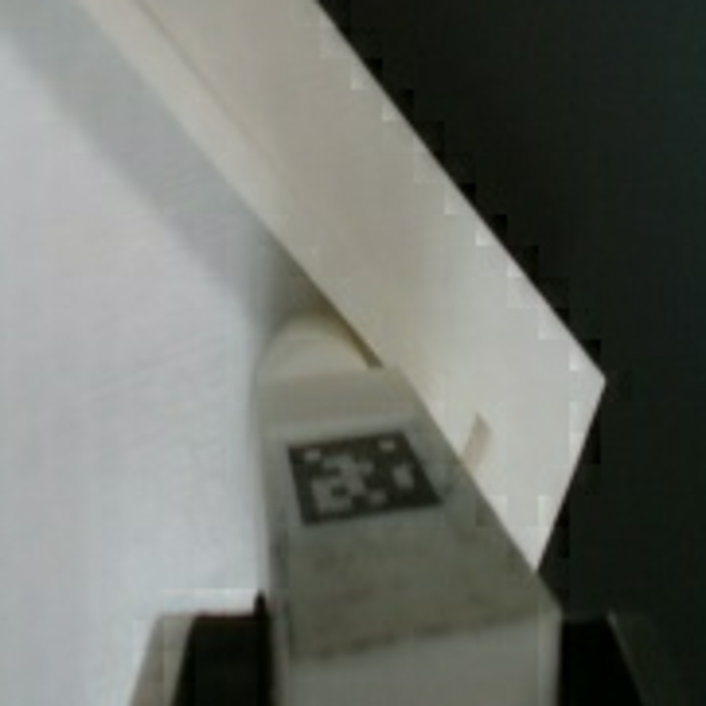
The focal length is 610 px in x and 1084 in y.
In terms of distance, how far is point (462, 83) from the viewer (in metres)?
0.155

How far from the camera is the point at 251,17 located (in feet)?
0.392

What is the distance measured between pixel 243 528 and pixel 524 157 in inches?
3.54

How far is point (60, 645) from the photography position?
0.154 m

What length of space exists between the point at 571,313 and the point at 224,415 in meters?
0.093

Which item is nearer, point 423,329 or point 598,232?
point 423,329

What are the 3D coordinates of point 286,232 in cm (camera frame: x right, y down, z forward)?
(-1.4, -1.4, 12.5)

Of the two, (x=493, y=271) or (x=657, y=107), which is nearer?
(x=493, y=271)

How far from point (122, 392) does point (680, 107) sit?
15.0 cm

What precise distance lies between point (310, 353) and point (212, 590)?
46 mm

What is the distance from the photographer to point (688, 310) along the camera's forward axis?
170 millimetres

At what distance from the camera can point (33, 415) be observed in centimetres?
14.7

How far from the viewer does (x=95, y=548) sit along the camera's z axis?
0.153m

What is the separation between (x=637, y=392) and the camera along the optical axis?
0.171m

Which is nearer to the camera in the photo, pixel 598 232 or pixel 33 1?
pixel 33 1

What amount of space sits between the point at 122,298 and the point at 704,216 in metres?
0.153

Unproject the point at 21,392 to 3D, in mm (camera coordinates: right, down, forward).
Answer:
(-78, 5, 146)

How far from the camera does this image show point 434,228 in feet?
0.425

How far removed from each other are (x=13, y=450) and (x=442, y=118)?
0.113 meters

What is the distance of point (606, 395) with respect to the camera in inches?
6.67

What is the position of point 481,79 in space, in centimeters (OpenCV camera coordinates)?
(3.3, -3.9, 15.5)
